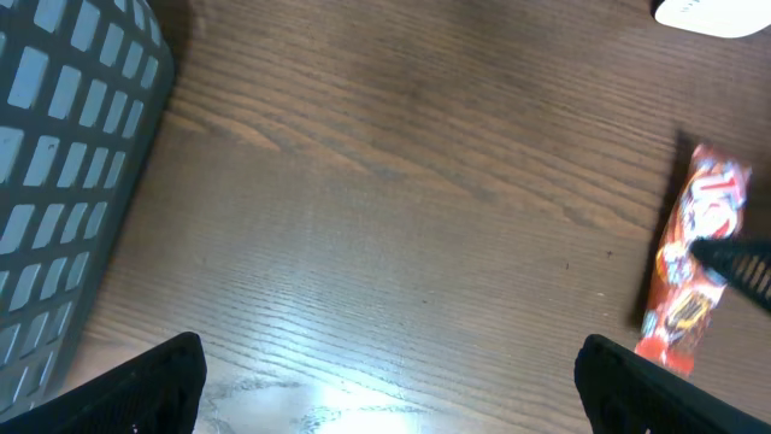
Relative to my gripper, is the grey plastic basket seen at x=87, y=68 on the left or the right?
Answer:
left
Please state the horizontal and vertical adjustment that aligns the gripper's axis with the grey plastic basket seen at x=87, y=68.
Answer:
You'd move 15.8 cm to the left and 5.3 cm up.
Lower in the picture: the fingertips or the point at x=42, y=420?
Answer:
In the picture, the point at x=42, y=420 appears lower than the fingertips.
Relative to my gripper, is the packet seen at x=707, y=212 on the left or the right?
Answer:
right
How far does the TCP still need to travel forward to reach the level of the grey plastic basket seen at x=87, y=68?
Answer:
Estimated 14.6 cm.
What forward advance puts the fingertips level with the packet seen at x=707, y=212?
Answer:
21.2 cm from the fingertips.
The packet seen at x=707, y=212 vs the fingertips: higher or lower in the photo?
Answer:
In the photo, the packet seen at x=707, y=212 appears higher than the fingertips.
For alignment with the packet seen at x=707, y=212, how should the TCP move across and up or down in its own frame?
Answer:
Aligning the claw with the packet seen at x=707, y=212 in the end effector's frame takes 25.8 cm to the right and 6.1 cm down.
